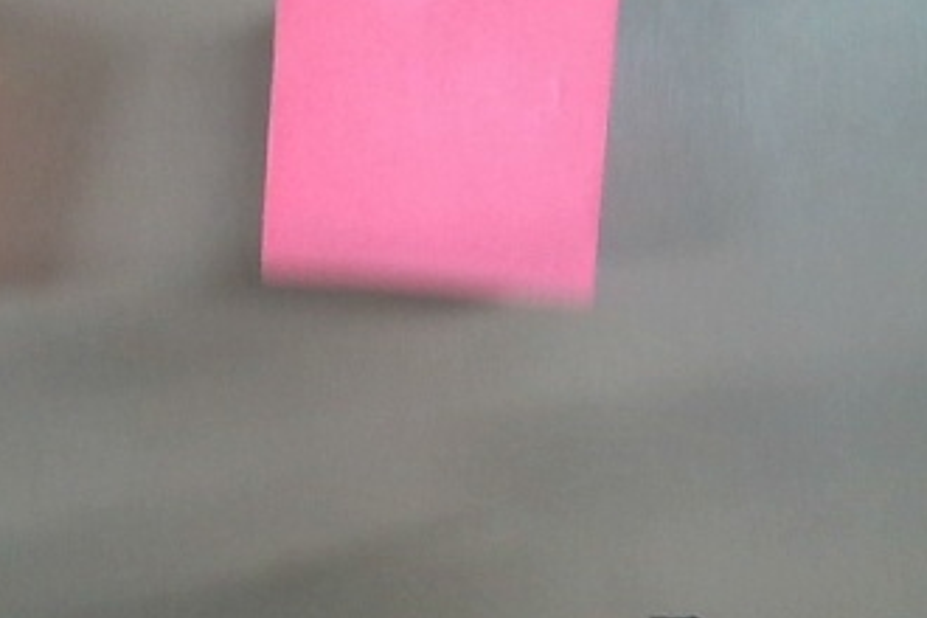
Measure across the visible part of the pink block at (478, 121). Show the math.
Actual span ≈ 5.8 cm
Edge pixels: (274, 104), (605, 132)
Span in the image = √((605 − 274)² + (132 − 104)²) = 332 px
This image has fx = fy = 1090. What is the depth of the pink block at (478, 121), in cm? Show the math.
Distance from the camera = focal length × actual span / span in the image = 1090 × 5.8 / 332 = 19.0 cm
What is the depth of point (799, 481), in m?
0.252
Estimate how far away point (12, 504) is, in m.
0.256
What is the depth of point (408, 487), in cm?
25.4
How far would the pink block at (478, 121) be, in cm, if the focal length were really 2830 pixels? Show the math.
Distance from the camera = focal length × actual span / span in the image = 2830 × 5.8 / 332 = 49.4 cm
